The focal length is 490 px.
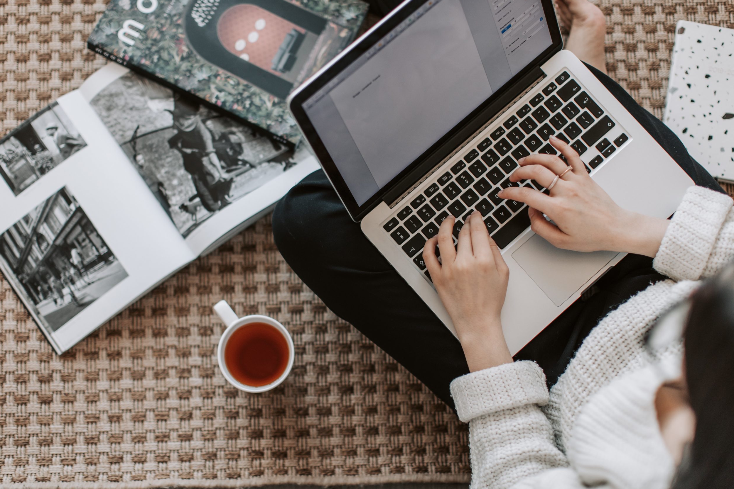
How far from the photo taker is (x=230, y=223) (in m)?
0.75

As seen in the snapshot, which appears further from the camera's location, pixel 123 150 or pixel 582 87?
pixel 123 150

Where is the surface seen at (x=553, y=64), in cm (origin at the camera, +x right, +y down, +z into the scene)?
(24, -23, 61)

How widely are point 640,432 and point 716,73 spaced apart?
2.13 ft

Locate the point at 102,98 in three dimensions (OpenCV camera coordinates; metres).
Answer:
(-0.42, -0.23, 0.76)

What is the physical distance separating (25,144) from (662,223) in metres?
0.90

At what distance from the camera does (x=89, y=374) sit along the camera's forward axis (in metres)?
0.79

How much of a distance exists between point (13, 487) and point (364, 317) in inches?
25.4

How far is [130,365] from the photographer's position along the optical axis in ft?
2.61

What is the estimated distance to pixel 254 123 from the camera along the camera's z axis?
29.7 inches

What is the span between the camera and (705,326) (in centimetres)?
38

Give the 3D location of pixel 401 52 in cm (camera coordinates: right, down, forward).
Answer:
(3, -19, 49)

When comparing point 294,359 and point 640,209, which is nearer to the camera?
point 640,209

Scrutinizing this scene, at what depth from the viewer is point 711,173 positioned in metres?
0.77

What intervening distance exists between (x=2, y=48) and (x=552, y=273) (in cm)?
95

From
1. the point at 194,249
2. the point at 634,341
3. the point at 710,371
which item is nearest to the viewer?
the point at 710,371

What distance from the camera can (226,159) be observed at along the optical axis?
2.49 ft

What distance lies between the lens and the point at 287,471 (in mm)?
786

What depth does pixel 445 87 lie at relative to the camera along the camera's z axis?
55cm

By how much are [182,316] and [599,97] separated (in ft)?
2.29

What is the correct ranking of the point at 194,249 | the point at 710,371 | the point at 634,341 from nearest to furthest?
the point at 710,371 → the point at 634,341 → the point at 194,249

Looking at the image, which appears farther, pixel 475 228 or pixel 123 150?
pixel 123 150

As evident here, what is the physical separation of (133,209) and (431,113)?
0.48m
